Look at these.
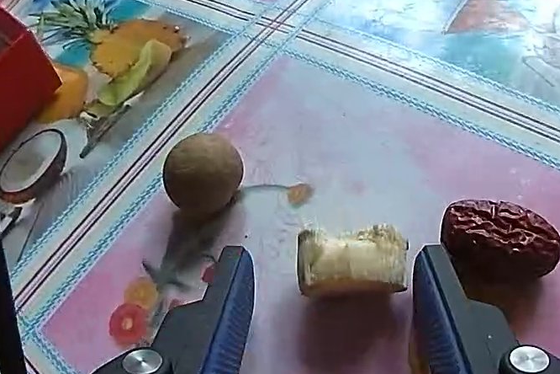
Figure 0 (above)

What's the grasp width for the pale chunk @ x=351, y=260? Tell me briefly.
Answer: The span of the pale chunk @ x=351, y=260 from edge to edge is 1.4 centimeters.
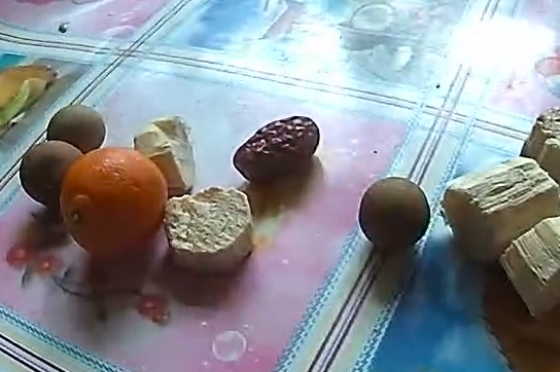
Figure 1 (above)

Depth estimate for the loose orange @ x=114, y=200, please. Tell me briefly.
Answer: The depth of the loose orange @ x=114, y=200 is 18.3 centimeters.
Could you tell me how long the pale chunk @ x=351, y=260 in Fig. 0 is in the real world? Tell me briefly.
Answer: Measured along its longest side, the pale chunk @ x=351, y=260 in Fig. 0 is about 2.5 centimeters.
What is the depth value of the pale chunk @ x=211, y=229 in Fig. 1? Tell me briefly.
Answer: The estimated depth of the pale chunk @ x=211, y=229 in Fig. 1 from the camera is 19.0 centimeters.
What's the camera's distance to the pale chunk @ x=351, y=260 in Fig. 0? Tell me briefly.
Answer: Measured from the camera, the pale chunk @ x=351, y=260 in Fig. 0 is 11.4 centimeters away.
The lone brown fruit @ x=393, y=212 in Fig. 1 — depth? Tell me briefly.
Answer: The distance from the camera to the lone brown fruit @ x=393, y=212 in Fig. 1 is 17.9 centimeters.
